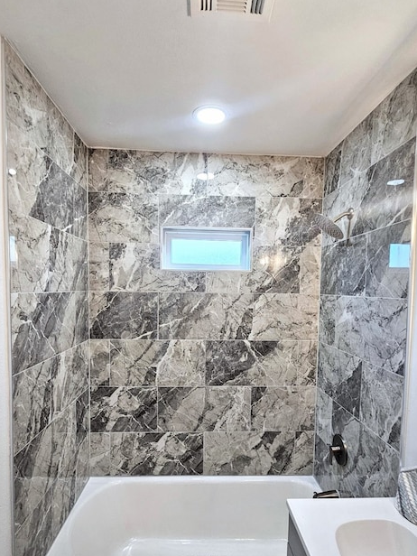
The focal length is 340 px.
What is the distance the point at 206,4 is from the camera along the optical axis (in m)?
1.13

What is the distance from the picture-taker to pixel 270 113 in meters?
1.78

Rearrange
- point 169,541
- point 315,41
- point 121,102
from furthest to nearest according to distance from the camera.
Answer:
point 169,541 → point 121,102 → point 315,41

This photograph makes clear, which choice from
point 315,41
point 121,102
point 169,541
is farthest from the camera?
point 169,541

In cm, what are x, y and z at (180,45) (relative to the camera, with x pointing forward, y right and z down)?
(132, -10, -85)

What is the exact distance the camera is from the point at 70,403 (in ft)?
6.10

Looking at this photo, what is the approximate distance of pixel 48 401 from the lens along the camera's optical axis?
5.22ft

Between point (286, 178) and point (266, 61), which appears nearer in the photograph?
point (266, 61)

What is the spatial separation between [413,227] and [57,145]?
1.70 meters

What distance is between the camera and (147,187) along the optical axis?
2276mm

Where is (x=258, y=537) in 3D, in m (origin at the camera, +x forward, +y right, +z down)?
(2.09, 0.33, 1.74)

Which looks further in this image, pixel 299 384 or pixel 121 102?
pixel 299 384

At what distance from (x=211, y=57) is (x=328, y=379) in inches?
70.9

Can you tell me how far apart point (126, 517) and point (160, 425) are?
0.62 metres

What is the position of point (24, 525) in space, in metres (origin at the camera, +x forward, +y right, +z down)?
(1.34, -0.78, 1.05)

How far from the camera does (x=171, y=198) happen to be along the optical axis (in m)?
2.28

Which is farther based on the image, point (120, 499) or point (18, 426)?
point (120, 499)

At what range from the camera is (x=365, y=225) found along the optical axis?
1.74m

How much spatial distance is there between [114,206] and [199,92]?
0.94 metres

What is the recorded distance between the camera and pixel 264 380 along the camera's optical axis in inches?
88.7

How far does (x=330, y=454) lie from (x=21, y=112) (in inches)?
92.5

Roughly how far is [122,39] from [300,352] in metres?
1.93

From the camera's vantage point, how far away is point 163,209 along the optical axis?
89.6 inches
